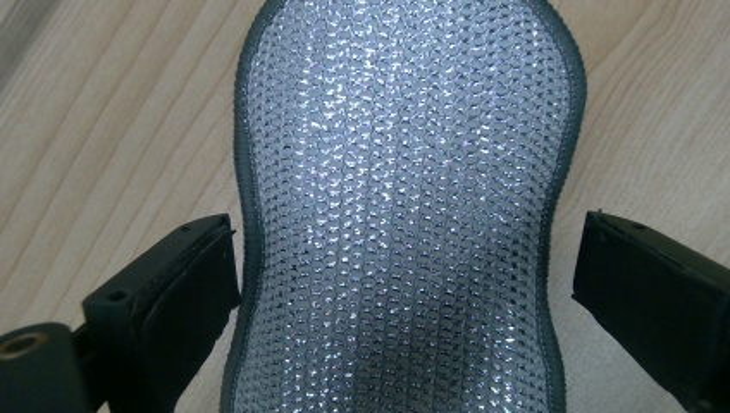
depth excess of point (191, 21) over point (479, 258) = 4.4 cm
further back: point (476, 305) or point (98, 61) = point (98, 61)
true distance point (562, 295) to point (98, 61) = 17.5 cm
distance camera to point (30, 226) = 13.1 cm
